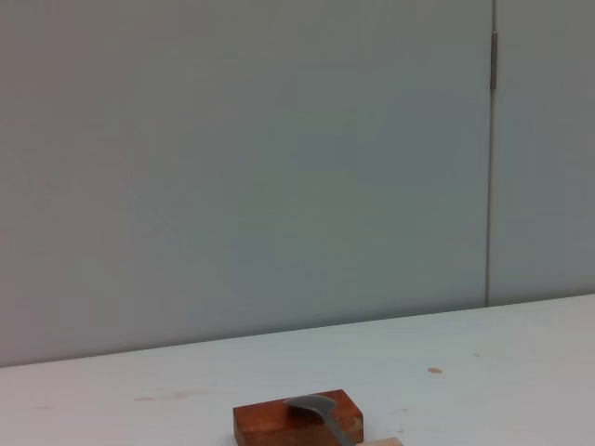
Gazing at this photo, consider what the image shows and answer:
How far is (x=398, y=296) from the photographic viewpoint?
48.5 centimetres

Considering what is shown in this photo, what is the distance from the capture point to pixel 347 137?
1.458 ft

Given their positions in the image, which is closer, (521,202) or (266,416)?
(266,416)

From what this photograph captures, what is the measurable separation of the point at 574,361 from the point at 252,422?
22.9 centimetres

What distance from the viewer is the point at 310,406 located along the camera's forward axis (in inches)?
11.68

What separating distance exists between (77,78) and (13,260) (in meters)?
0.140

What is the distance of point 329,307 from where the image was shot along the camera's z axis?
47.3 cm

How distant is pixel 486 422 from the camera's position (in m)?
0.320

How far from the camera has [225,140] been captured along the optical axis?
1.393ft

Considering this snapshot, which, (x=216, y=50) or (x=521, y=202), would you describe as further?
(x=521, y=202)

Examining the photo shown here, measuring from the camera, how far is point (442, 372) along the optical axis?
1.257ft

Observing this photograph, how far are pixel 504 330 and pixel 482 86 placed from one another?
0.640 ft

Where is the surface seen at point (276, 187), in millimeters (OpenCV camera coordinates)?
(-11, -30, 441)

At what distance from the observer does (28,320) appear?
1.399 ft

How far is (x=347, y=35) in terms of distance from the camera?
0.426m

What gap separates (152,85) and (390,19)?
7.26 inches

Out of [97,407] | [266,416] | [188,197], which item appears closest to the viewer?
[266,416]

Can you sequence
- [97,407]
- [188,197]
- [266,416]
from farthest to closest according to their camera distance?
[188,197] > [97,407] > [266,416]

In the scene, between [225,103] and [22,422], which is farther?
[225,103]

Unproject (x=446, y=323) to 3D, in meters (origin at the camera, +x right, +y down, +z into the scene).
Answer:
(0.128, 0.081, 0.469)

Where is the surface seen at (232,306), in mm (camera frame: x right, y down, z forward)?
(-47, 65, 456)

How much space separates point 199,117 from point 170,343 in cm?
17.9

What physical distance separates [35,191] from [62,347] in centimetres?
12.0
